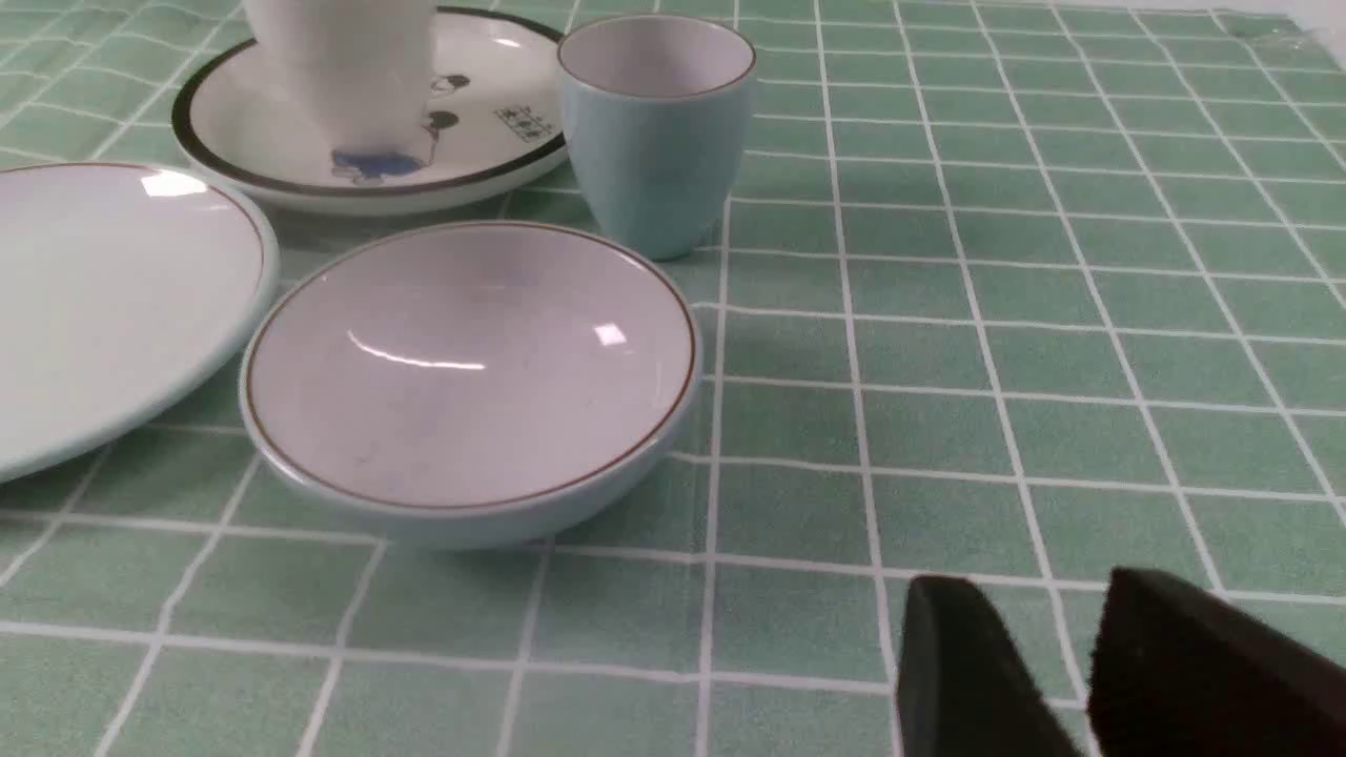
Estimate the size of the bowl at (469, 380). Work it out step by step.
Actual size ≈ 12.6 cm
Opposite edges: (240, 385), (698, 385)
Size in the image = 698 - 240 = 458 px
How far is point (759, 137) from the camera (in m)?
0.464
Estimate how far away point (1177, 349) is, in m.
0.352
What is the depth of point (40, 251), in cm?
37.1
